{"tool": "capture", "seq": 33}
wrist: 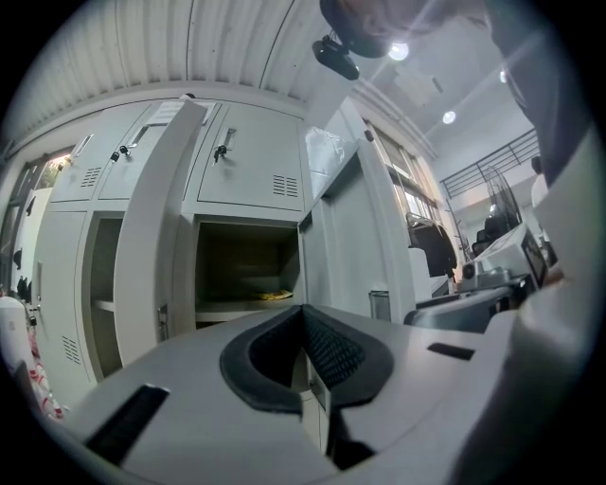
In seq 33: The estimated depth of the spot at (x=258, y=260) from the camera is 25.6 in.
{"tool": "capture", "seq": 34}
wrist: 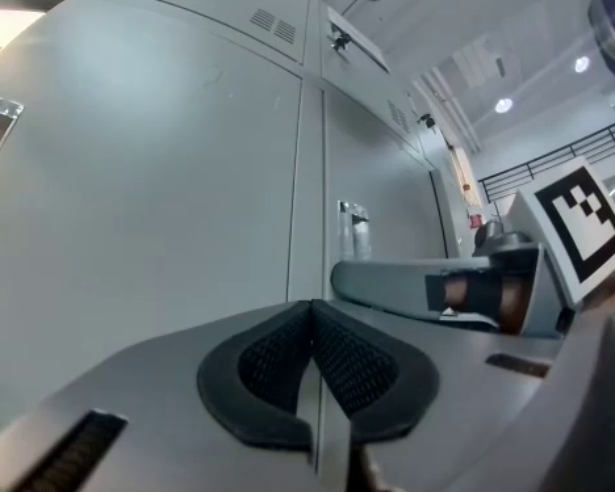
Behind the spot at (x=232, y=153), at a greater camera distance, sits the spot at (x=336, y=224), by 1.8 in.
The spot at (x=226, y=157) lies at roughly 4.7 in from the camera.
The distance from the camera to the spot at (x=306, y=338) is 4.4 in.
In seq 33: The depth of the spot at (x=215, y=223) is 11.5 in.
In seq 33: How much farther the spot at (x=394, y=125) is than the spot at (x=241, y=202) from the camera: 111.1 in.
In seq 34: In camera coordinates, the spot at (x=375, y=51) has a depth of 14.8 in.
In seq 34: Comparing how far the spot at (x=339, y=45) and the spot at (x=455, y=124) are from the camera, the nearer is the spot at (x=339, y=45).
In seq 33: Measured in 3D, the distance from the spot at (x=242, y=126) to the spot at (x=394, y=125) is 198.1 in.
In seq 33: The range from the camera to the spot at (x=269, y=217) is 12.7 in.
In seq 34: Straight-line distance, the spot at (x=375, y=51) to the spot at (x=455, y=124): 231.7 in.
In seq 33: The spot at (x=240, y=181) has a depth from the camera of 12.5 in.
